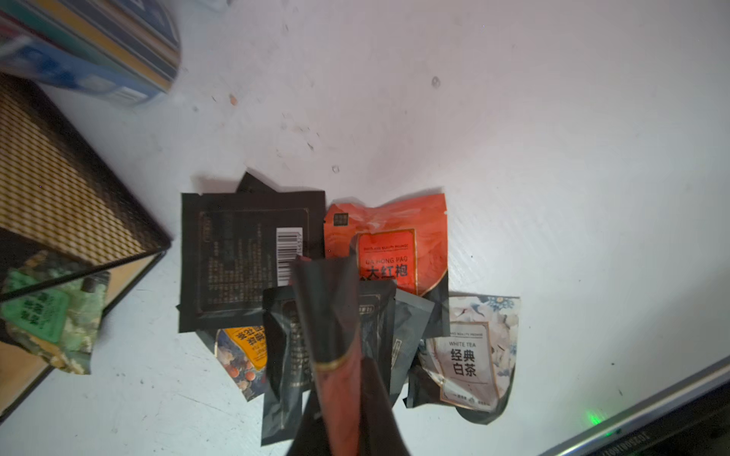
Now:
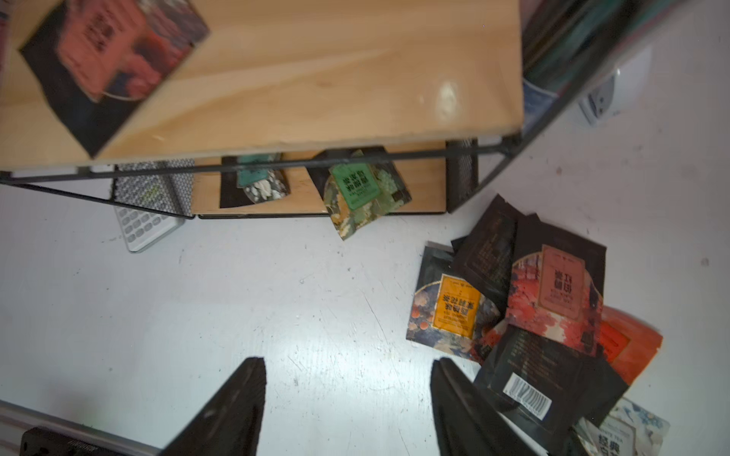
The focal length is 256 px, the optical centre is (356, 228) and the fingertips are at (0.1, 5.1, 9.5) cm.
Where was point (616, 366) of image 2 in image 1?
[421, 267]
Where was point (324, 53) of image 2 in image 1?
out of view
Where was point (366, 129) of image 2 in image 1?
out of view
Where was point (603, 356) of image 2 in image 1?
[392, 288]
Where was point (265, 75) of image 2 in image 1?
out of view
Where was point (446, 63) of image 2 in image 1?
out of view
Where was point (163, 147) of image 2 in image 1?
out of view
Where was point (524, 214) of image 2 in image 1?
[237, 185]
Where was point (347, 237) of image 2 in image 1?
[87, 368]
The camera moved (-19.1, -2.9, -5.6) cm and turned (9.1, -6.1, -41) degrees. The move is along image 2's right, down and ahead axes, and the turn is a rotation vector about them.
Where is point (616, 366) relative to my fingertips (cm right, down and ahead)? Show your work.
Same point in image 1: (421, 267)
Lens distortion: small
With the camera's turn undone = (421, 267) rotated by (-9.1, 6.1, 41) degrees = (393, 354)
Parallax in x = 393 - 616 = -223 px
Pixels from centre = 393 - 356 = 37 px
Depth = (focal length * move right - pixels from centre * move ahead) / parallax = (256 * (-19.1) - 37 * (-5.6)) / (-223) = (-4889.6 - (-207.2)) / (-223) = -4682.4 / (-223) = 21.0 cm
Right of the camera: about 21.5 cm
Down from the camera: about 10.7 cm
Offset = (right, down, depth) - fingertips = (21.5, 10.7, 21.0) - (0.1, 5.1, 9.5) = (21.4, 5.6, 11.5) cm
If I closed now, would that point be between the fingertips? no
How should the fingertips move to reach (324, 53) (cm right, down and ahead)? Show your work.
Same point in image 1: out of view, so can't triangulate
Depth: about 11.4 cm
Right of the camera: about -1.4 cm
Down from the camera: about -7.3 cm
Offset = (right, down, depth) - fingertips = (-1.4, -7.3, 11.4) - (0.1, 5.1, 9.5) = (-1.5, -12.4, 1.9) cm
If I closed now, would that point be between the fingertips? no
